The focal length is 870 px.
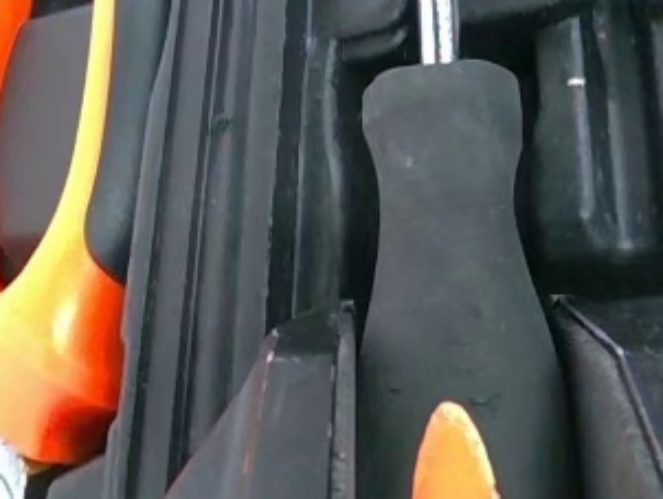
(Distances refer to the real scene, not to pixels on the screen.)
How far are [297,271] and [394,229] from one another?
0.065 ft

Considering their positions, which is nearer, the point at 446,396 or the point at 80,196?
the point at 446,396

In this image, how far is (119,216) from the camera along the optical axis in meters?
0.119

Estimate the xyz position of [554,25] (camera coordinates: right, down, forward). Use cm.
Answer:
(2.8, -2.8, 10.9)

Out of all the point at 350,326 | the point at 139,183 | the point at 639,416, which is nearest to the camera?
the point at 639,416

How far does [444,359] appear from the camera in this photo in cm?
8.3

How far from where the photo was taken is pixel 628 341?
3.21 inches

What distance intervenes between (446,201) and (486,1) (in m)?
0.034

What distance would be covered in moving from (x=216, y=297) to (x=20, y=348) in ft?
0.094

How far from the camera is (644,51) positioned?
103 millimetres

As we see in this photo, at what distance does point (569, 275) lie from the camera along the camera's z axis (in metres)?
0.102

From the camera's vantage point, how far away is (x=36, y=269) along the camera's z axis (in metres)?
0.120

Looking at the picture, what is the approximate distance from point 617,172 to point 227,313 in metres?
0.050

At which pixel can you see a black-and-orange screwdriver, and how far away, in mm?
(437, 198), 92 mm

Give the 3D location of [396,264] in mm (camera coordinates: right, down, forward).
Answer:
(7, 2, 90)

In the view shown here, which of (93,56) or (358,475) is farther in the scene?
(93,56)

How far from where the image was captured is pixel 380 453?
8.1 cm

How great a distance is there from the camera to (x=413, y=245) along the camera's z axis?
0.091m
